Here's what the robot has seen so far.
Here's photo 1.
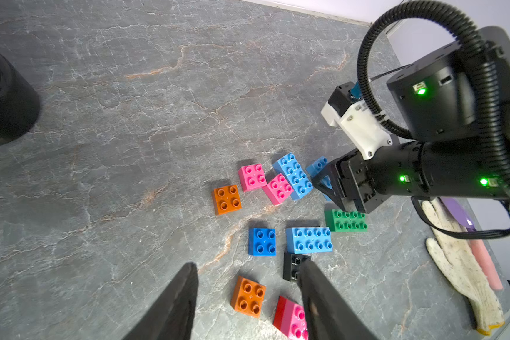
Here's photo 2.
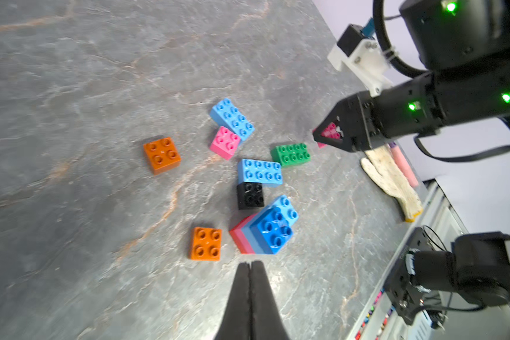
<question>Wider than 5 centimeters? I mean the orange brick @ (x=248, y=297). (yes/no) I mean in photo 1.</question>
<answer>no</answer>
